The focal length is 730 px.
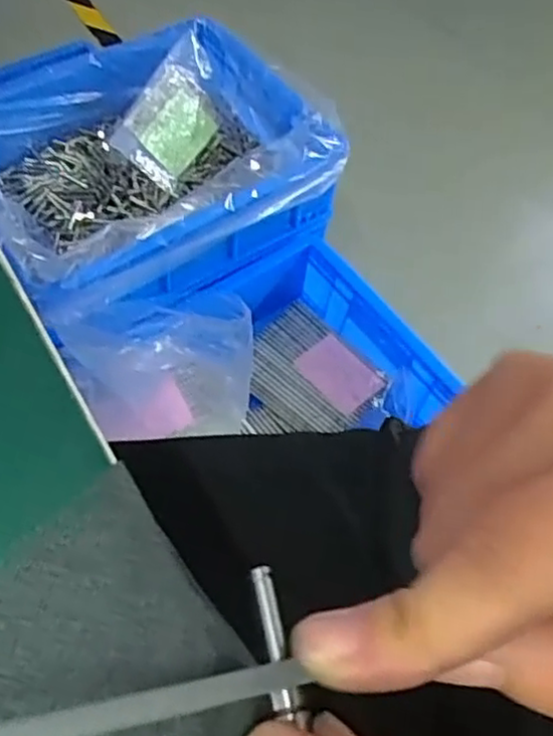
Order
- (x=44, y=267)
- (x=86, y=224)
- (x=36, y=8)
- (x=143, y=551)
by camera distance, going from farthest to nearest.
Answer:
(x=36, y=8), (x=86, y=224), (x=44, y=267), (x=143, y=551)

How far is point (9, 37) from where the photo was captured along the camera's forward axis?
1276 millimetres

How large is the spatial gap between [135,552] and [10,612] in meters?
0.027

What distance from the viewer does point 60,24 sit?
1.256 m

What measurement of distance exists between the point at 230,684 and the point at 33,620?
0.042 m

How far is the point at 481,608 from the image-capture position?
0.129 meters

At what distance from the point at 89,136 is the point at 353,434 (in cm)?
59.4

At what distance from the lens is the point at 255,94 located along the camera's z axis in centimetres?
87.1

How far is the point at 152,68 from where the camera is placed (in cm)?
84.2

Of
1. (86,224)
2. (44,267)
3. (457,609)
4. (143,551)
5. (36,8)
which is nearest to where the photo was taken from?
(457,609)

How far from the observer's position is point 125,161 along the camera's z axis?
0.837 meters

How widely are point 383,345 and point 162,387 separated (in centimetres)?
27.2

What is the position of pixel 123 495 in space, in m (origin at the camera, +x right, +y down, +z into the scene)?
(-0.033, 0.028, 0.158)

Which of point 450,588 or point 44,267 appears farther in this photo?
point 44,267

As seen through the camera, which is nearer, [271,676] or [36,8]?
[271,676]

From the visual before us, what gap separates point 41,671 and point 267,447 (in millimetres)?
320

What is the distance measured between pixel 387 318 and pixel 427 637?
71.2cm

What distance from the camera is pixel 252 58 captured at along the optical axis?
84.8cm

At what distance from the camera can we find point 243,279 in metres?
0.850

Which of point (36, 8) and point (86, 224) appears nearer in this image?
point (86, 224)

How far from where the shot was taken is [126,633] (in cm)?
14.3

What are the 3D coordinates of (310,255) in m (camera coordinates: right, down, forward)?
(0.040, -0.134, 0.871)

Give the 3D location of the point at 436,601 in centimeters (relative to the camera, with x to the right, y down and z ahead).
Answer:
(2.9, 4.2, 13.2)
